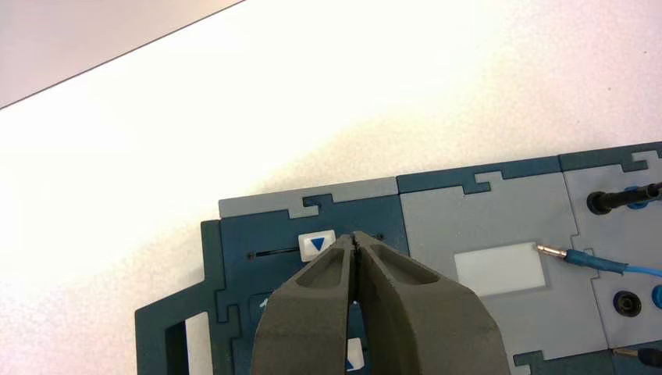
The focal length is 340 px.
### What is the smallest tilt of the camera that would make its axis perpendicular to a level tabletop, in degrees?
11°

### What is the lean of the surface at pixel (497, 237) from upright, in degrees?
89°

